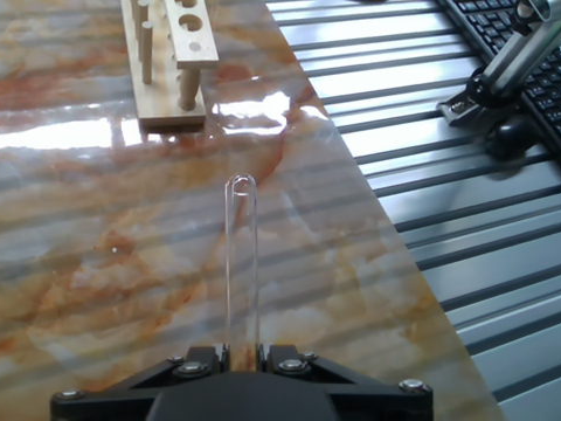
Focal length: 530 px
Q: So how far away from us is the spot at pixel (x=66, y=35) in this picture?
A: 21in.
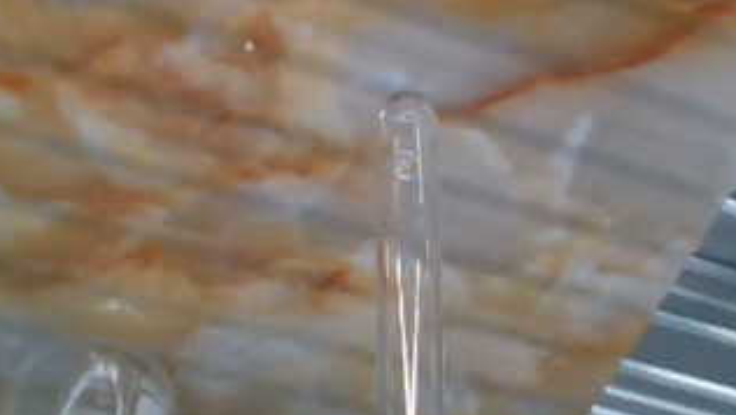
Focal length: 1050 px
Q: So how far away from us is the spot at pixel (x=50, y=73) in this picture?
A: 18in.
